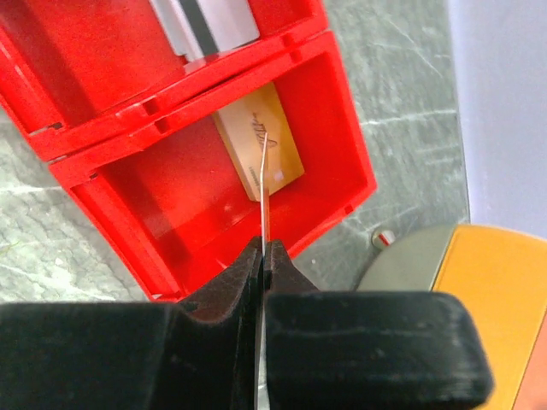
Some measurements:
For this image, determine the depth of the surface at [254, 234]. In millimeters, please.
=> Depth: 261 millimeters.
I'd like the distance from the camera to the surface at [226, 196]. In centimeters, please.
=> 27.3 centimeters or so.
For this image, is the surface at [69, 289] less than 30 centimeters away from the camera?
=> Yes
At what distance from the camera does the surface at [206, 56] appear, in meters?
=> The surface at [206, 56] sits about 0.225 meters away.
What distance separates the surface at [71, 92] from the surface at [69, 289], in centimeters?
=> Looks like 12.9 centimeters.
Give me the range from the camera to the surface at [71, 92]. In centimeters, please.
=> That's 20.5 centimeters.
